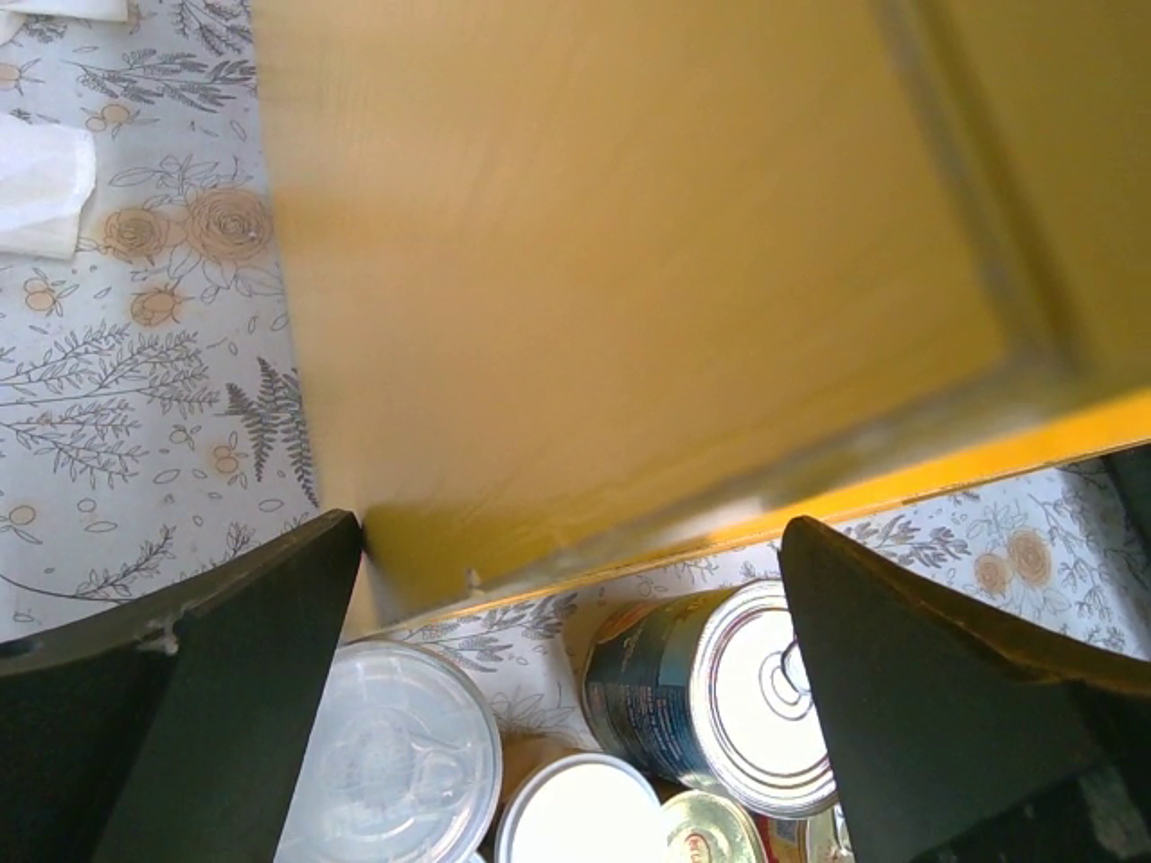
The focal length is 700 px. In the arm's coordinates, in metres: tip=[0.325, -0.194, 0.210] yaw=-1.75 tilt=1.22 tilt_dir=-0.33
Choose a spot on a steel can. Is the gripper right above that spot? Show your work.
Steel can: pixel (696, 693)
Spot straight below the gripper: (408, 606)
Error right in the image ≈ 0.086 m
Error up in the image ≈ -0.037 m
Image right, in the arm's axes = (cos(yaw), sin(yaw)) = (cos(-1.75), sin(-1.75)) = (-0.178, -0.984)
Image up, in the arm's axes = (-sin(yaw), cos(yaw)) = (0.984, -0.178)
Move = error right * image right + error up * image up = 0.086 * (-0.178, -0.984) + (-0.037) * (0.984, -0.178) = (-0.052, -0.078) m
Goal = tip + move = (0.325, -0.194) + (-0.052, -0.078) = (0.273, -0.272) m
Distance to move = sqrt((-0.052)^2 + (-0.078)^2) = 0.094 m
Lined up (within 0.02 m)? 0.094 >= 0.02, so no
